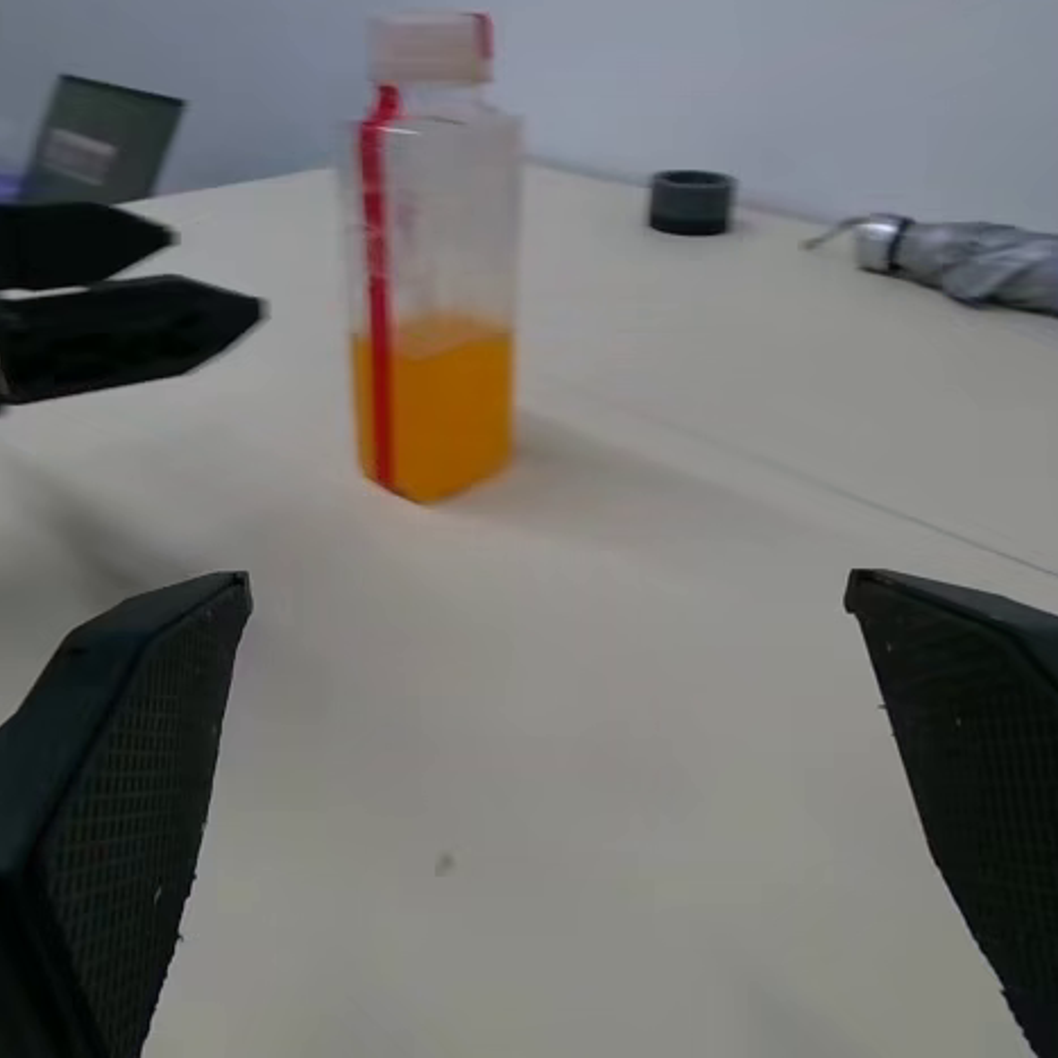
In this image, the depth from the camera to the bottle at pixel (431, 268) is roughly 31 centimeters.
